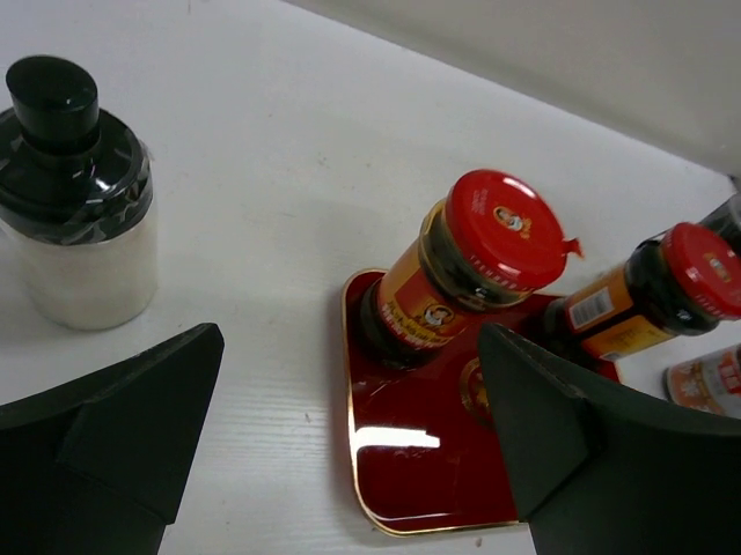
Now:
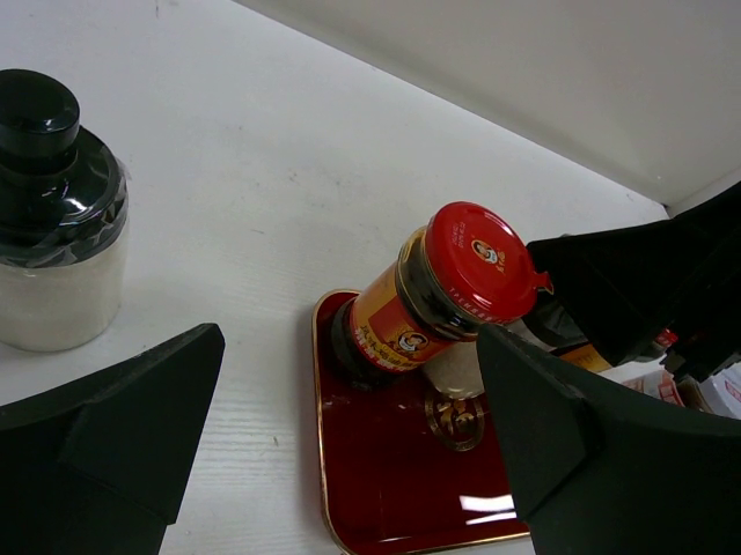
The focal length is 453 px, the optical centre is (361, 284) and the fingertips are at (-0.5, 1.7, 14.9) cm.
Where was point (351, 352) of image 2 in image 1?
[379, 329]
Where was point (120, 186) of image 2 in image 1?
[143, 166]
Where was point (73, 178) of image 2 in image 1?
[98, 158]
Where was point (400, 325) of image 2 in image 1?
[424, 298]
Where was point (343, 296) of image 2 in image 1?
[371, 276]
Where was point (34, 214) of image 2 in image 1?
[62, 192]
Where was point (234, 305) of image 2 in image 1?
[266, 286]
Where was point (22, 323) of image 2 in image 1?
[65, 301]
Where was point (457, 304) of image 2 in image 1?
[482, 275]
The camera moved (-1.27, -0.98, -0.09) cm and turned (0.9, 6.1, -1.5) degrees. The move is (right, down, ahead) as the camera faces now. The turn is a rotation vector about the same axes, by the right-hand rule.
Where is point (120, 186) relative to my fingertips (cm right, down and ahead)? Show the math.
In image 1: (143, 166)
Lens distortion: small
Corrected for the turn = (143, 166) rotated by (-0.9, -6.1, 1.5) degrees = (85, 160)
Parallax in x = 85 − 120 = -35 px
Pixels from centre = 85 − 361 = -276 px
Depth = (focal length × move right − pixels from centre × move ahead) / parallax = (453 × (-1.27) − (-276) × (-0.09)) / (-35) = (-575.31 − 24.84) / (-35) = -600.15 / (-35) = 17.1 cm
Right of the camera = (x − centre x) × depth / focal length = (120 − 361) × 17.1 / 453 = -9.1 cm
Down from the camera = (y − centre y) × depth / focal length = (186 − 284) × 17.1 / 453 = -3.7 cm
From the fingertips = (right, down, depth) − fingertips = (-9.1, -3.7, 17.1) − (-0.5, 1.7, 14.9) = (-8.6, -5.4, 2.2) cm
Would the fingertips close on that exact spot? no
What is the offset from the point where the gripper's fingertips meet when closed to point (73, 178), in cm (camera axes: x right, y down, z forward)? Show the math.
In image 1: (98, 158)
Lens distortion: small
Corrected for the turn = (98, 158) rotated by (-0.9, -6.1, 1.5) degrees = (34, 149)
Parallax in x = 34 − 73 = -39 px
Pixels from centre = 34 − 361 = -327 px
Depth = (focal length × move right − pixels from centre × move ahead) / parallax = (453 × (-1.27) − (-327) × (-0.09)) / (-39) = (-575.31 − 29.43) / (-39) = -604.74 / (-39) = 15.5 cm
Right of the camera ≈ -10.0 cm
Down from the camera ≈ -3.7 cm
From the fingertips = (right, down, depth) − fingertips = (-10.0, -3.7, 15.5) − (-0.5, 1.7, 14.9) = (-9.5, -5.4, 0.6) cm
Would the fingertips close on that exact spot? no
